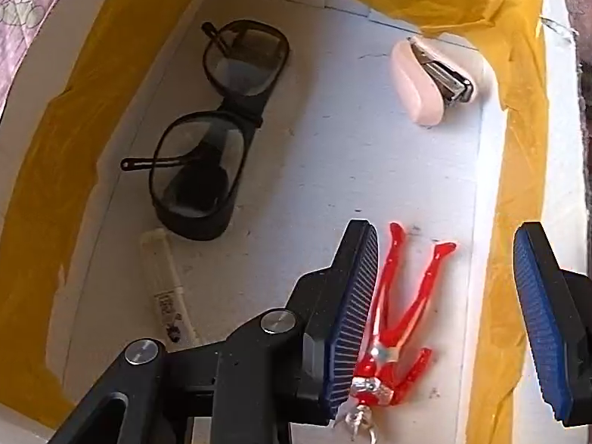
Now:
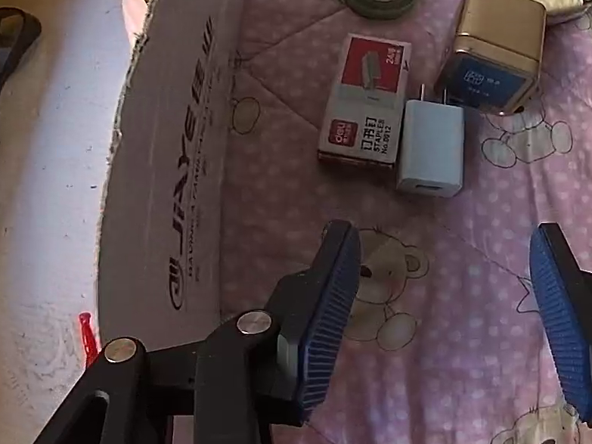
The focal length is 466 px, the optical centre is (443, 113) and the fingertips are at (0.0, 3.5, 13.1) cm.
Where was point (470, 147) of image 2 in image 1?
out of view
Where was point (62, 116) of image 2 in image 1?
[322, 142]
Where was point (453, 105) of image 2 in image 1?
out of view
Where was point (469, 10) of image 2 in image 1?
out of view
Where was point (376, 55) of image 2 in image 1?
[591, 148]
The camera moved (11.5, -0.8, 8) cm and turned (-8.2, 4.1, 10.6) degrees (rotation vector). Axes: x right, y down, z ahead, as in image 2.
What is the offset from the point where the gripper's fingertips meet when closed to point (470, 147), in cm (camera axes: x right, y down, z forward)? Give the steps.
Match in image 1: out of view, so can't triangulate
Depth ≈ 25.0 cm
Right of the camera = (x − centre x) × depth ÷ focal length = (470 − 443) × 25.0 ÷ 466 = 1.4 cm
Down from the camera = (y − centre y) × depth ÷ focal length = (147 − 113) × 25.0 ÷ 466 = 1.8 cm
Offset = (right, down, depth) − fingertips = (1.4, 1.8, 25.0) − (0.0, 3.5, 13.1) = (1.4, -1.7, 11.9) cm
Between the fingers? no
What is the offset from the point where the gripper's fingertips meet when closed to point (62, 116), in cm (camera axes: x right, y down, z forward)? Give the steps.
Match in image 1: (322, 142)
Lens distortion: too large to triangulate
Depth ≈ 18.9 cm
Right of the camera ≈ -20.6 cm
Down from the camera ≈ 0.2 cm
Offset = (right, down, depth) − fingertips = (-20.6, 0.2, 18.9) − (0.0, 3.5, 13.1) = (-20.6, -3.3, 5.8) cm
Between the fingers? no
